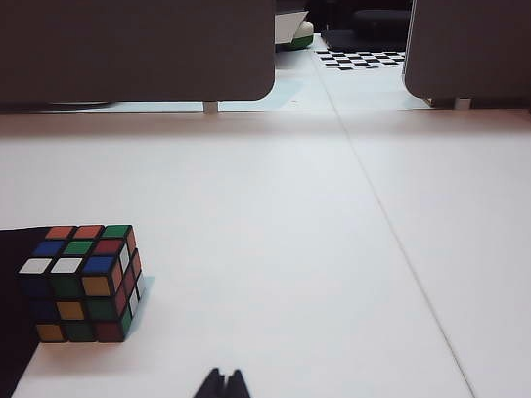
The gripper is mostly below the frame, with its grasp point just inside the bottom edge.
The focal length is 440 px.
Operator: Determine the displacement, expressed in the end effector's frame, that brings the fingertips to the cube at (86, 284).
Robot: left by 10.6 centimeters, down by 9.7 centimeters, forward by 14.6 centimeters
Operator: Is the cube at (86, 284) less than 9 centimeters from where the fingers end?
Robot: no
